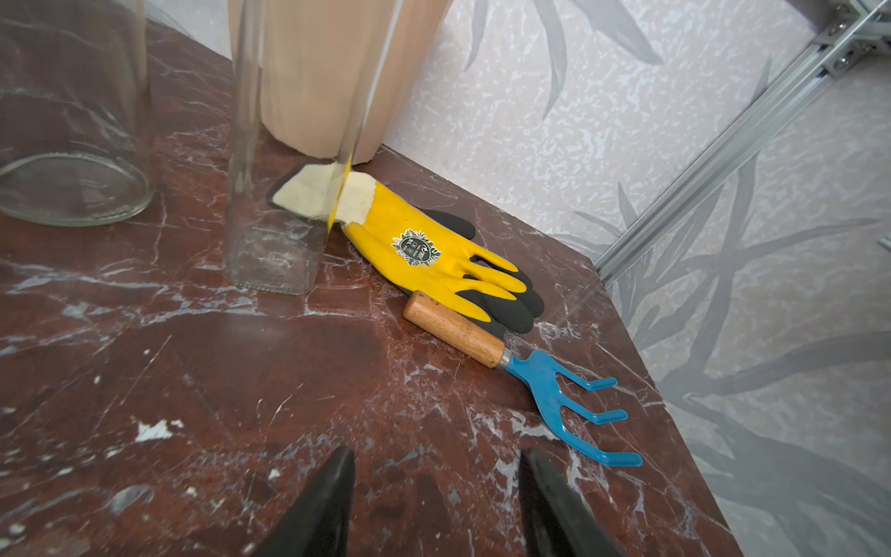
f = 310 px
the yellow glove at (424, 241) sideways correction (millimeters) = 13 to the left
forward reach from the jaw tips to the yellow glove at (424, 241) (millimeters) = 210
